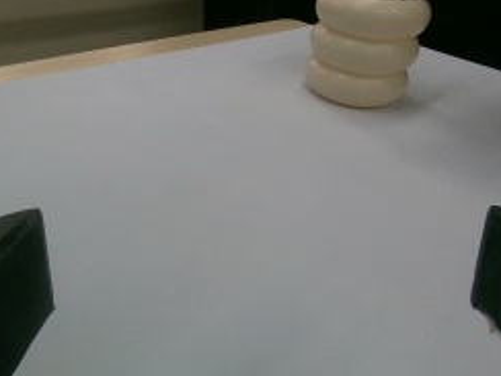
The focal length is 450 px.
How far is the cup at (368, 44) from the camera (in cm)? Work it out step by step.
True size ≈ 9.5 cm
Edges: (313, 36), (416, 52)
Size in pixels = √((416 − 313)² + (52 − 36)²) = 104 px
Depth = focal length × true size ÷ size in pixels = 450 × 9.5 ÷ 104 = 41.1 cm
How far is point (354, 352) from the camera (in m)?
0.205
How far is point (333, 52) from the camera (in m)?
0.410
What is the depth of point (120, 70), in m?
0.465
